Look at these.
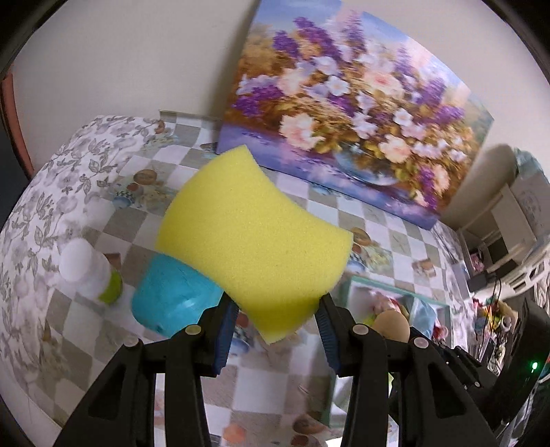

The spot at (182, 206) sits 3.8 inches from the camera.
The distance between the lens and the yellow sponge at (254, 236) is 4.0 inches.
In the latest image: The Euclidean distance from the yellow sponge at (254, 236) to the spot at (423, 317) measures 14.1 inches.
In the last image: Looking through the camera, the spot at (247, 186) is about 4.1 inches away.
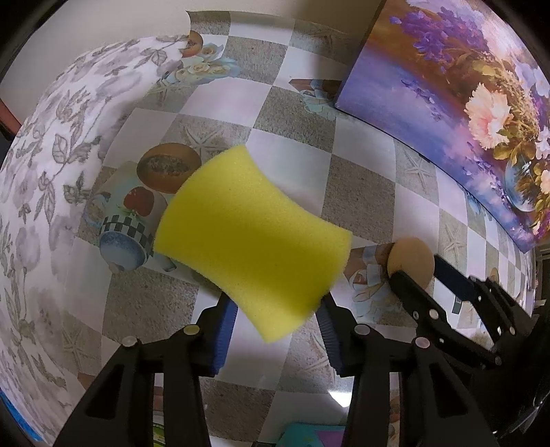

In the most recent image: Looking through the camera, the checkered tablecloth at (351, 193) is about 6.0 inches away.
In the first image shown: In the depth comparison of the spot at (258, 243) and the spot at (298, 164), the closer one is the spot at (258, 243).
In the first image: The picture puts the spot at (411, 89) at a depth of 10.6 inches.
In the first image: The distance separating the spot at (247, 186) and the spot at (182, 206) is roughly 1.4 inches.
